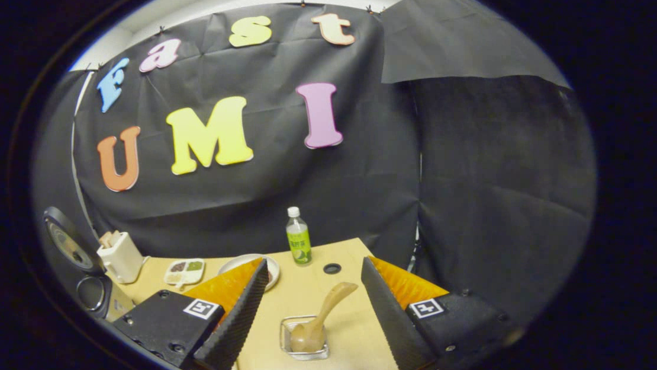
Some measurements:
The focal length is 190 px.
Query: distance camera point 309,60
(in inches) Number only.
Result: 26.6
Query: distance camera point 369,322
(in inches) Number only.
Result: 11.8
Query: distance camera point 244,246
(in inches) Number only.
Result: 29.2
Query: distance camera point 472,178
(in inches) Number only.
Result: 21.8
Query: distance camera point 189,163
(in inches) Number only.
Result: 24.2
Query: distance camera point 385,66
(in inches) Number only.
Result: 26.9
